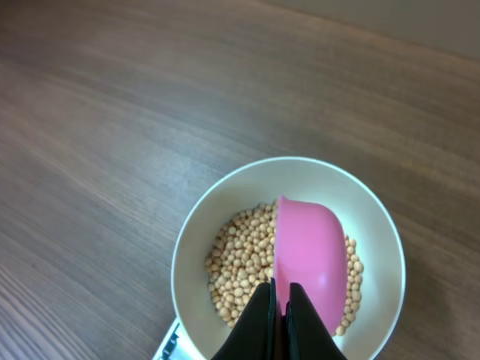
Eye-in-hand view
Q1. Operator question: is the bowl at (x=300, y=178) to the gripper's left in this view? Write 1 for yes and 0 for no.
A1. 0

Q2. How much further along its pointing direction must the tool tip go to reach the level of the bowl? No need to be exact.
A2. 18 cm

